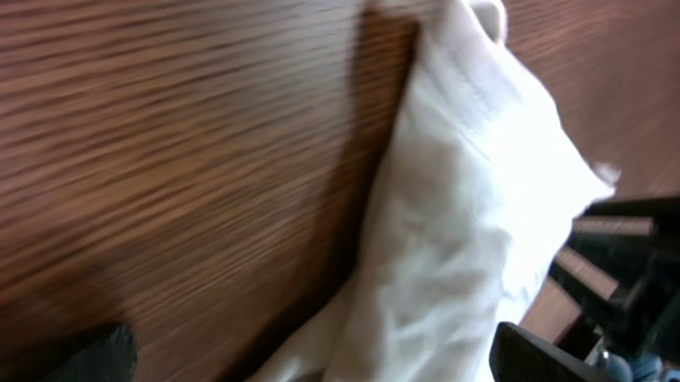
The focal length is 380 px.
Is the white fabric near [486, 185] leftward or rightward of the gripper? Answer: right
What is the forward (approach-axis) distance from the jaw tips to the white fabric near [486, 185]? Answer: 6.9cm
